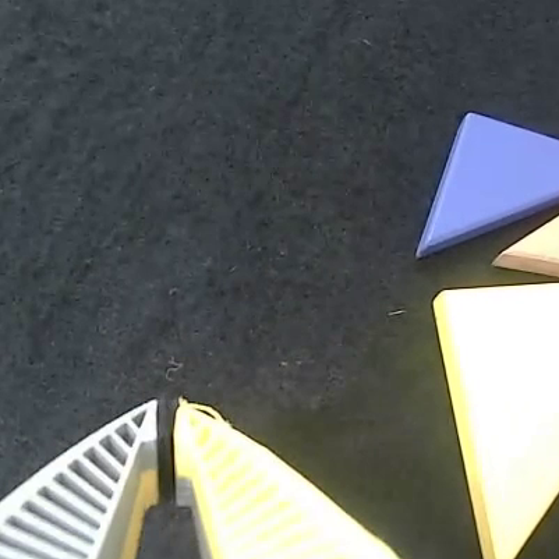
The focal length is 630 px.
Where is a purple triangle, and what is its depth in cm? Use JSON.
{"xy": [505, 177], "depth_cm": 17.1}
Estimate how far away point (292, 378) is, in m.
0.160
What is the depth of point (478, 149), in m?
0.173
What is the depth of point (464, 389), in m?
0.148
